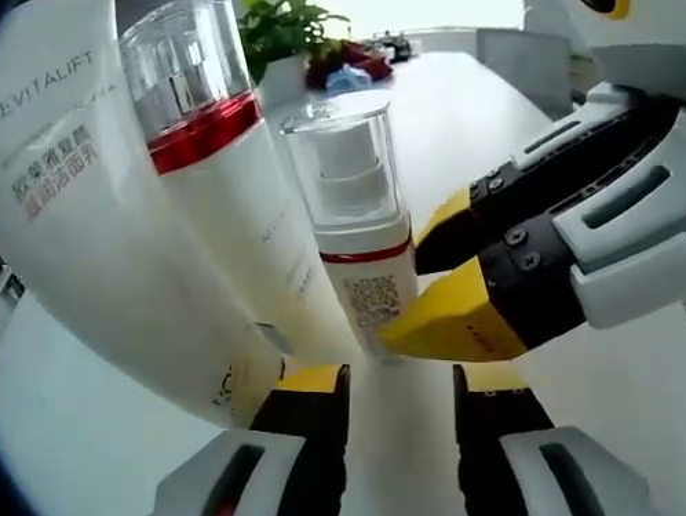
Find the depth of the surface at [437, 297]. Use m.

0.081 m

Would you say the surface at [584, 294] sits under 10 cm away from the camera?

yes

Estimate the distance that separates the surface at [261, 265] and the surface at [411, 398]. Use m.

0.091 m

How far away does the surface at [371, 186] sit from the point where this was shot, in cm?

7.1 cm

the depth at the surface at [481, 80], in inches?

22.5 in

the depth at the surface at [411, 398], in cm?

12.5 cm

